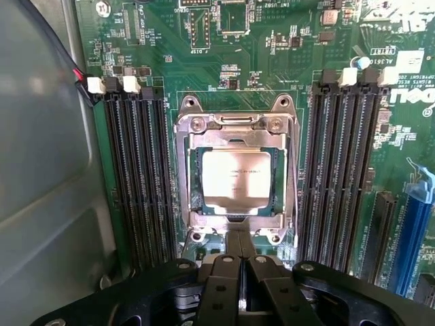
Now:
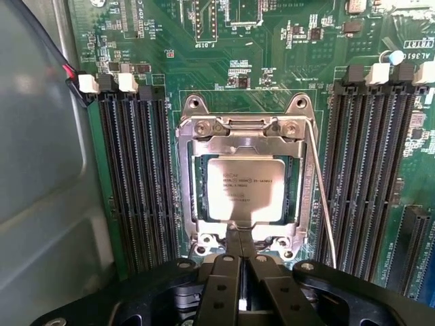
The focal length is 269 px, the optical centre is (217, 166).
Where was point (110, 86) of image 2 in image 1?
[115, 87]
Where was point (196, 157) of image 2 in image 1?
[191, 151]
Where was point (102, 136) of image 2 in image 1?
[106, 132]
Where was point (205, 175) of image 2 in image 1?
[200, 167]
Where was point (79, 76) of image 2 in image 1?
[88, 78]
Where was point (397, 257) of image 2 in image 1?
[371, 239]
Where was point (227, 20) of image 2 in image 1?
[218, 29]
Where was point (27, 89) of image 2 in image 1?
[40, 90]
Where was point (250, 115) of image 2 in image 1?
[240, 113]
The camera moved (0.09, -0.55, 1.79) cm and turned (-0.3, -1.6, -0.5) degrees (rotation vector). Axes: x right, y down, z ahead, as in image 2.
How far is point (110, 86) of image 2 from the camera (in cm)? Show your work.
Same point in image 1: (115, 87)
Lens distortion: small
Corrected for the turn = (115, 87) rotated by (0.3, 1.6, 0.5) degrees = (124, 85)
Shift in x = 124 - 110 = 14 px
Pixels from centre = 124 - 217 = -93 px
Depth = (focal length * move right - pixels from centre * move ahead) / shift = (269 * 0.09 - (-93) * 1.79) / 14 = (24.21 - (-166.47)) / 14 = 190.68 / 14 = 13.6 cm
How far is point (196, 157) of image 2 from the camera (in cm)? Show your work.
Same point in image 1: (191, 151)
Lens distortion: small
Corrected for the turn = (191, 151) rotated by (0.3, 1.6, 0.5) degrees = (199, 149)
Shift in y = 149 - 157 = -8 px, too small to triangulate
Estimated depth: about 15.0 cm
